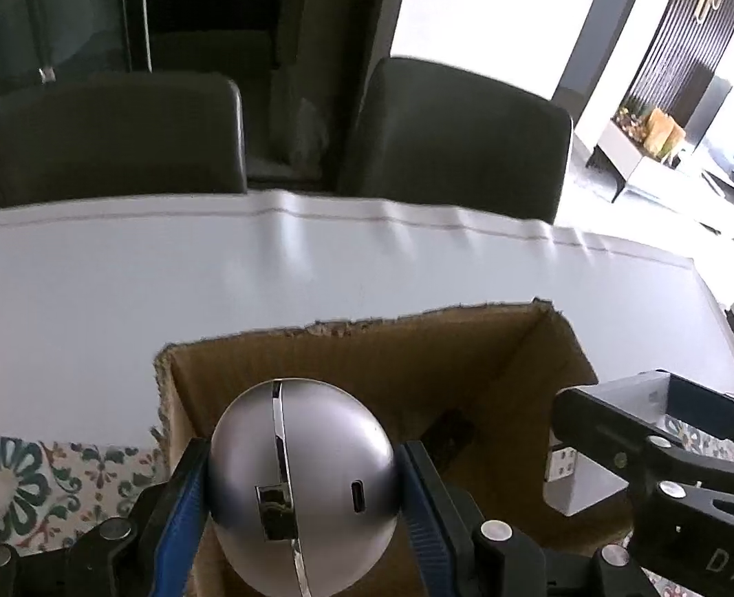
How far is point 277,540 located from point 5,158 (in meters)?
0.616

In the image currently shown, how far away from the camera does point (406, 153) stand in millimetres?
656

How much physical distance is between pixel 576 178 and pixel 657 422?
2.636 m

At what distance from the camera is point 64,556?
5.6 centimetres

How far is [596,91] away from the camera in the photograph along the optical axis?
2.335 m

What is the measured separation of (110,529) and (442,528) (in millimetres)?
68

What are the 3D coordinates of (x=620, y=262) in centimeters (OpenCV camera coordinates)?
(40.3, -6.6, 58.3)

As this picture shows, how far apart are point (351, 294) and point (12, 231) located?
41.9 cm

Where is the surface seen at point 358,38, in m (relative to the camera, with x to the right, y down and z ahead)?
(0.002, -0.882, 1.240)

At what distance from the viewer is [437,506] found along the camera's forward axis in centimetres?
8.4

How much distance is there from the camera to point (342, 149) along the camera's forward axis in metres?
1.613

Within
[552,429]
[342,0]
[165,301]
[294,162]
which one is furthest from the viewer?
[294,162]

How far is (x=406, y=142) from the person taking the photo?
0.648 metres

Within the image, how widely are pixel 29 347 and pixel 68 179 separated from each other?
0.257 metres

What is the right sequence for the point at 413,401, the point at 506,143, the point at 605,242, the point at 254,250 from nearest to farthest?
the point at 413,401 < the point at 254,250 < the point at 605,242 < the point at 506,143

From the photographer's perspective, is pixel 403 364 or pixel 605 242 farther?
pixel 605 242

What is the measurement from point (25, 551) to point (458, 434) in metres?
0.360

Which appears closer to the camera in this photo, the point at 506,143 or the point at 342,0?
the point at 506,143

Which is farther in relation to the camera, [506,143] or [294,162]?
[294,162]

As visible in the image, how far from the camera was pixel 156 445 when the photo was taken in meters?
0.288

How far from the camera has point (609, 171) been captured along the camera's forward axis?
2317 millimetres

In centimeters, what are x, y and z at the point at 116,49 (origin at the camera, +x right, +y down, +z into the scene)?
(-74.6, -82.8, 100.2)

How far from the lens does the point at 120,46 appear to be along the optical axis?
99.9cm
